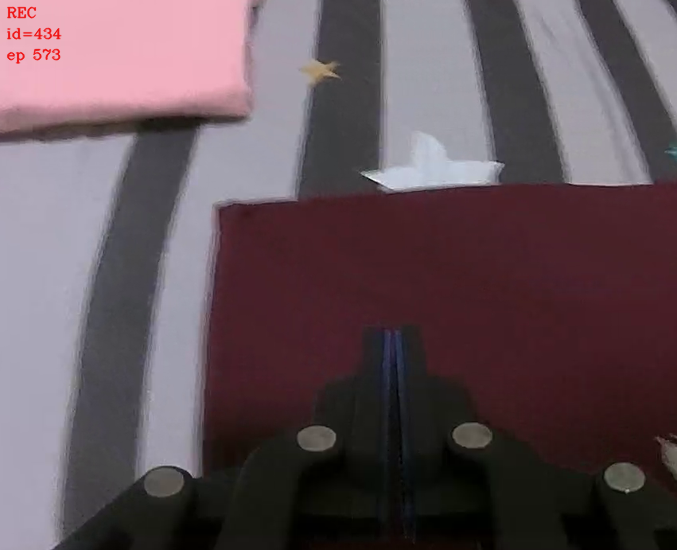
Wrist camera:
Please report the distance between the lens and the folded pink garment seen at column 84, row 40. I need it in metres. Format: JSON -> {"estimate_m": 0.242}
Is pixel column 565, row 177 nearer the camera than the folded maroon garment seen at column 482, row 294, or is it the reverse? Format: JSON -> {"estimate": "folded maroon garment seen at column 482, row 294"}
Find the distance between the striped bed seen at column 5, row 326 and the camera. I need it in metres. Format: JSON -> {"estimate_m": 0.203}
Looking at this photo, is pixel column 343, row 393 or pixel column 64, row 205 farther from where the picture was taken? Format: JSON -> {"estimate": "pixel column 64, row 205"}
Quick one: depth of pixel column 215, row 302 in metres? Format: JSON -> {"estimate_m": 0.199}
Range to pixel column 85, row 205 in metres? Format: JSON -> {"estimate_m": 0.228}
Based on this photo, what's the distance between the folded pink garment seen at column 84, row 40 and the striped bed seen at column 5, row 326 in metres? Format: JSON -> {"estimate_m": 0.169}
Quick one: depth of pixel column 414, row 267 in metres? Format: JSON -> {"estimate_m": 0.200}
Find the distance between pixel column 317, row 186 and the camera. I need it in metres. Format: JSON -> {"estimate_m": 0.229}
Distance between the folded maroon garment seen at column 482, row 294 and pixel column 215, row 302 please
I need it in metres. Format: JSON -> {"estimate_m": 0.109}
